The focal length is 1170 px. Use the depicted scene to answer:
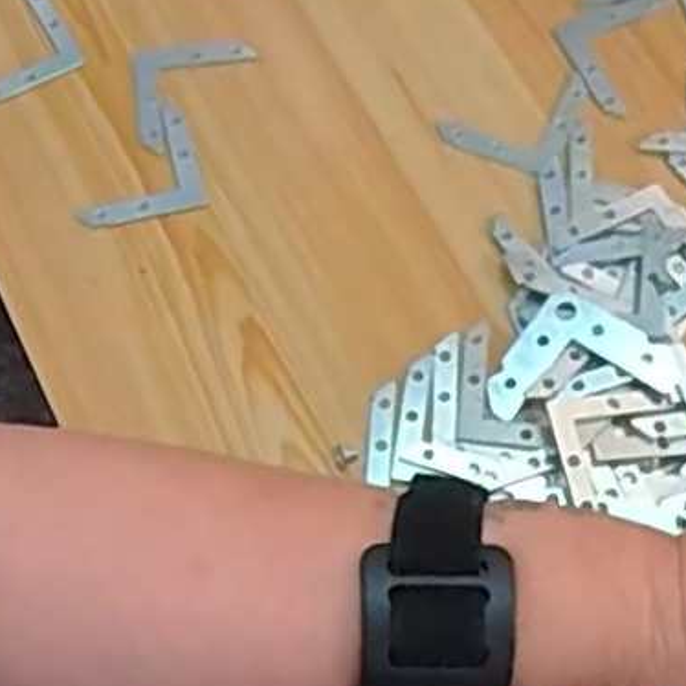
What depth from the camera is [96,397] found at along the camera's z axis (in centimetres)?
36.3

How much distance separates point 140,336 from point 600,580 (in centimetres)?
17.4

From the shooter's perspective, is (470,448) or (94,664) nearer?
(94,664)

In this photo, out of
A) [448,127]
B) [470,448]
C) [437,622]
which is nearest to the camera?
[437,622]

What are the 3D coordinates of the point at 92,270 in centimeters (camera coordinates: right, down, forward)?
(-8.4, -2.4, 38.9)

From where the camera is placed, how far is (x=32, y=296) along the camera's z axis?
0.380 meters

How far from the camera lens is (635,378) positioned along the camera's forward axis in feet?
1.183

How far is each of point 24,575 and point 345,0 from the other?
0.260 meters

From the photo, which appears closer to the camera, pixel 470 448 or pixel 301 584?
pixel 301 584

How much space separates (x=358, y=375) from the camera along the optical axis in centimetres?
36.8

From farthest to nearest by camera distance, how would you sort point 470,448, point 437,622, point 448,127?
point 448,127 > point 470,448 > point 437,622

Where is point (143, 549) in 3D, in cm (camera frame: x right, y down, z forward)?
(-4.8, 5.0, 27.6)

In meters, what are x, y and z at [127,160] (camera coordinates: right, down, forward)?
(-0.075, -0.062, 0.408)

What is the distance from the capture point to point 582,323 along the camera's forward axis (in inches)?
14.57

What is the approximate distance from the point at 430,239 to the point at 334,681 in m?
0.168

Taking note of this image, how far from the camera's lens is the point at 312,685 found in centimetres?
27.6

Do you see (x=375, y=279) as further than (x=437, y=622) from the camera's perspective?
Yes

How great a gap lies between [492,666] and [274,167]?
0.668 feet

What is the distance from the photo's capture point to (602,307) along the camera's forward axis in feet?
1.229

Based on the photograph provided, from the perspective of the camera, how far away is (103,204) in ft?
1.297

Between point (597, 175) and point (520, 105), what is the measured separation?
40mm

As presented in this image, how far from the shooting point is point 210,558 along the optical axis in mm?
274

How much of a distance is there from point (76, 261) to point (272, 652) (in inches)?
6.65
